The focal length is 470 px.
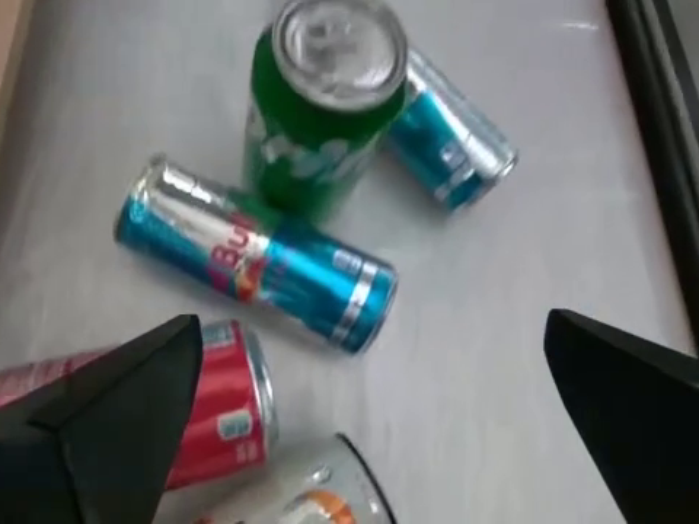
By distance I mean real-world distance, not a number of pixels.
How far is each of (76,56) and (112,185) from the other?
0.089m

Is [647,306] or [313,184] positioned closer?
[313,184]

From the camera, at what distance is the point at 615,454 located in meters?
0.089

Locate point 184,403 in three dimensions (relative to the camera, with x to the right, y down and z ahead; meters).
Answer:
(-0.033, 0.028, 0.093)

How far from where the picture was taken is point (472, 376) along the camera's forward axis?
0.942 ft

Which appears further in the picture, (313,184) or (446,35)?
(446,35)

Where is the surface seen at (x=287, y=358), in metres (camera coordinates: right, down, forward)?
(-0.034, 0.053, 0.261)

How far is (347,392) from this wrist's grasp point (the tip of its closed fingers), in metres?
0.164

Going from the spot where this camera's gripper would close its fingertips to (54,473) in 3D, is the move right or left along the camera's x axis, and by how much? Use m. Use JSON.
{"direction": "left", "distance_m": 0.041}

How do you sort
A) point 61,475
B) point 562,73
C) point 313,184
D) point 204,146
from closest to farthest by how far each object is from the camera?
point 61,475 → point 313,184 → point 204,146 → point 562,73

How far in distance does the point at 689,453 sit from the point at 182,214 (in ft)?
0.652

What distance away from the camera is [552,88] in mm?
374

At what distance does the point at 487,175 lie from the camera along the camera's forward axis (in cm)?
27.1

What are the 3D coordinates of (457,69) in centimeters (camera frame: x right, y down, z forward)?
(8.0, -14.3, 35.4)

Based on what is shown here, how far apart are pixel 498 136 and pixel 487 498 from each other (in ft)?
0.676

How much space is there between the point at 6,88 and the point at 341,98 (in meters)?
0.172

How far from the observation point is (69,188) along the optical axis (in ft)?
0.840

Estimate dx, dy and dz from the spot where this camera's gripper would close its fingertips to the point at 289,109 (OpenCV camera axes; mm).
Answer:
(-28, -75, 66)

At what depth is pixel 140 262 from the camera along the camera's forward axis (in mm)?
257

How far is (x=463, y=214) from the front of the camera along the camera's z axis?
0.319 meters

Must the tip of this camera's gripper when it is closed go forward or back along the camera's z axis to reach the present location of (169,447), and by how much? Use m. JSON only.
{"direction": "back", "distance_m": 0.023}

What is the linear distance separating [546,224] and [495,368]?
0.365 feet

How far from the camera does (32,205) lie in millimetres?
248

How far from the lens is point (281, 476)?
0.685 ft

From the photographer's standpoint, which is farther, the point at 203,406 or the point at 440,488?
the point at 440,488

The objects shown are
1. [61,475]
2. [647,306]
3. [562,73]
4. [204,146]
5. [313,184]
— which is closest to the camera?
[61,475]
